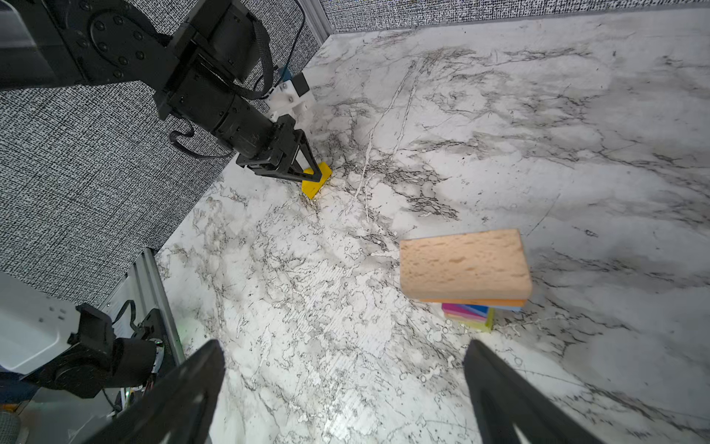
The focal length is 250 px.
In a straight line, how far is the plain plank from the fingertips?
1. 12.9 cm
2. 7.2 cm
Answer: 2
